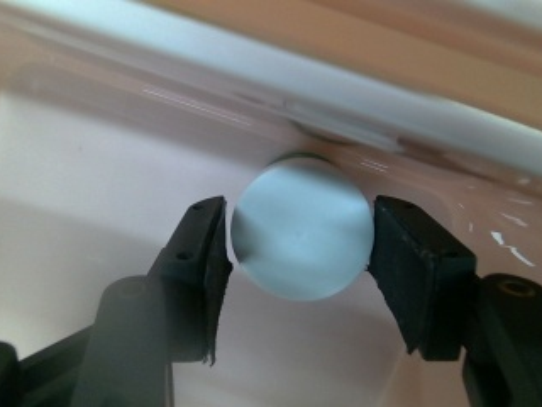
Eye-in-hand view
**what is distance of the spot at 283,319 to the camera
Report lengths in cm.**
roughly 16.8 cm

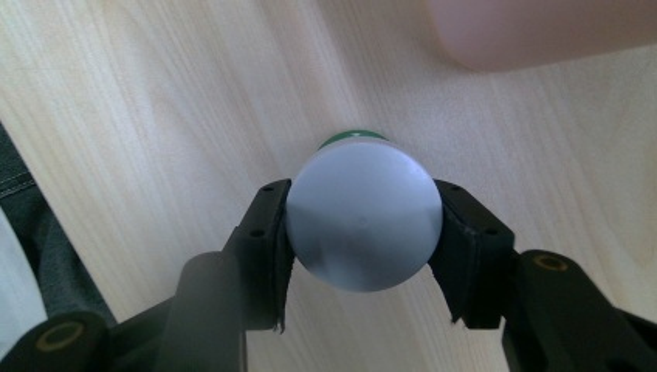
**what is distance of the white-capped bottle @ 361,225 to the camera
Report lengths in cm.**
roughly 8.0 cm

